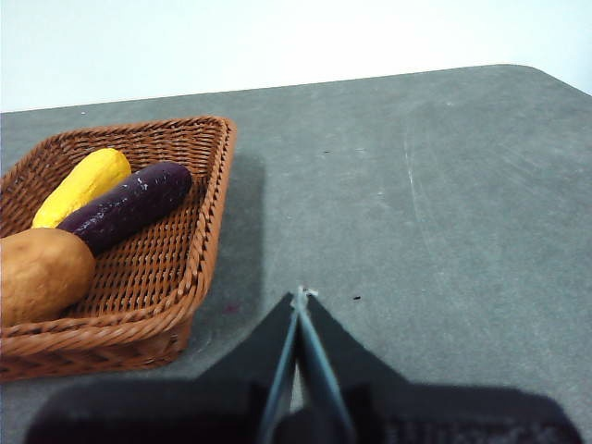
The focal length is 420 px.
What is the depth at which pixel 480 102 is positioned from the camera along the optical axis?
58.1 centimetres

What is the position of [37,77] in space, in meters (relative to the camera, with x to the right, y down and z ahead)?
(-0.429, -0.232, 0.674)

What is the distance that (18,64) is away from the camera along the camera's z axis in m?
0.659

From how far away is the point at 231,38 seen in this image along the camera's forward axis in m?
0.657

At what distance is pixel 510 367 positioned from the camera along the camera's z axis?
0.784ft

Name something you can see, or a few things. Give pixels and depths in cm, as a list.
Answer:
- dull tan potato (37,274): 24.6 cm

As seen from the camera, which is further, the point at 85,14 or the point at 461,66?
the point at 461,66

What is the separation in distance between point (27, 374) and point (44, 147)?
9.60 inches

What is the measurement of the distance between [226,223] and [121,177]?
0.111 meters

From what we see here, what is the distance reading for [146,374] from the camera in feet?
0.832

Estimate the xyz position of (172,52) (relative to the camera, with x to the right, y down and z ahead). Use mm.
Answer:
(-207, -267, 664)

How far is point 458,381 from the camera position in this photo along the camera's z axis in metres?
0.234

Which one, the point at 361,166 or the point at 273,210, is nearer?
the point at 273,210

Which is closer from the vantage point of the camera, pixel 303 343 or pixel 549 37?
pixel 303 343

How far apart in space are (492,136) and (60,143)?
46.6 centimetres

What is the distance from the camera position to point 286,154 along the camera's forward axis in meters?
0.491

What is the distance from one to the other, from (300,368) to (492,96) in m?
0.590

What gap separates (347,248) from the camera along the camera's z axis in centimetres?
33.8
